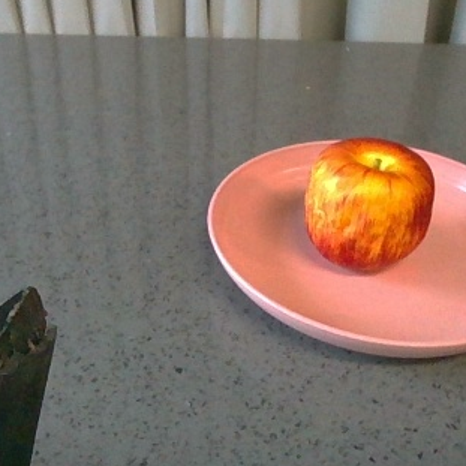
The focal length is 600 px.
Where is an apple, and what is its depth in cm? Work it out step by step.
Pixel: (370, 192)
Endpoints: (369, 138), (369, 271)
Size in pixels = 271 - 138 = 133 px
Physical size ≈ 7.3 cm
Depth = focal length · physical size / size in pixels = 600 · 7.3 / 133 = 32.9 cm
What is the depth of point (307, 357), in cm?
28.9
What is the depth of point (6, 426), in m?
0.083
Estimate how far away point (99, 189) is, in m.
0.423
